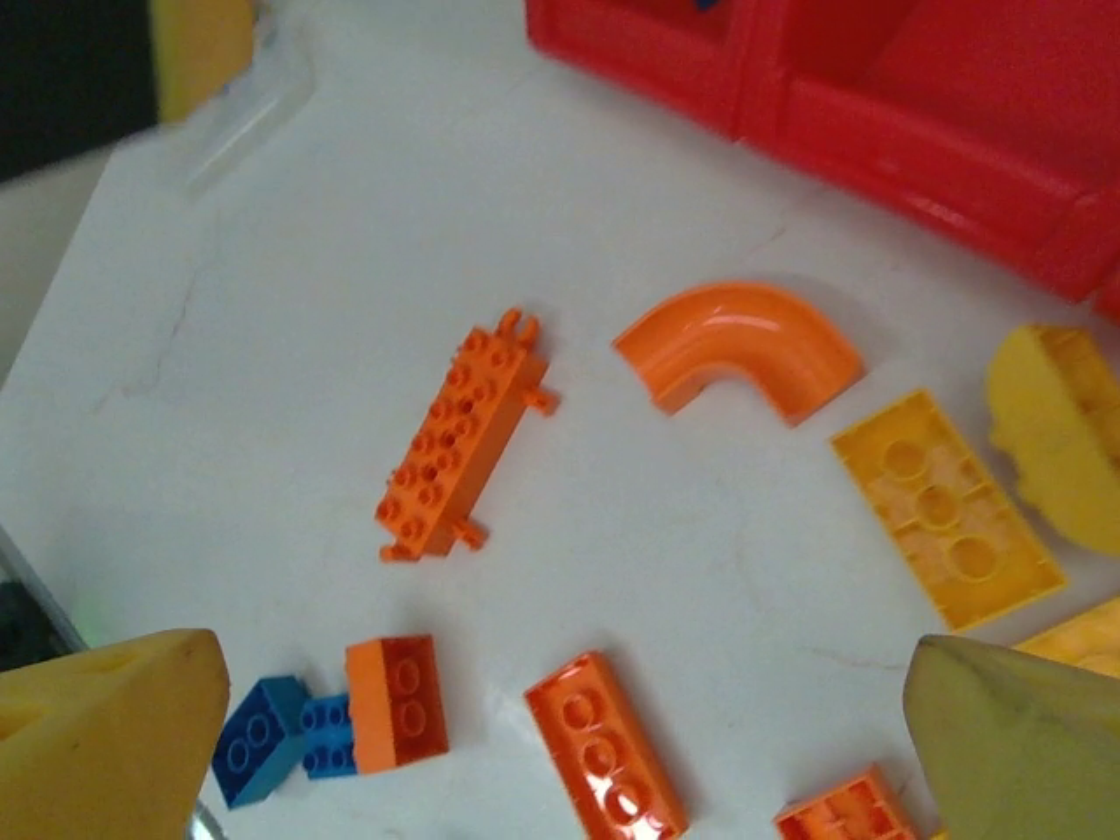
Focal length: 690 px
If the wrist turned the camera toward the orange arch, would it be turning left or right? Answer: right
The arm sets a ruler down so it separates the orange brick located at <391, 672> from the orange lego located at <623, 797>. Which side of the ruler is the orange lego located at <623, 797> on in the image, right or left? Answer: right
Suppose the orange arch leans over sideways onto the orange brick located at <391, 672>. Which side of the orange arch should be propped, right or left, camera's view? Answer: left
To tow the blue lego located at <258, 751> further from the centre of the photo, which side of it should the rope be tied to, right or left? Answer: left
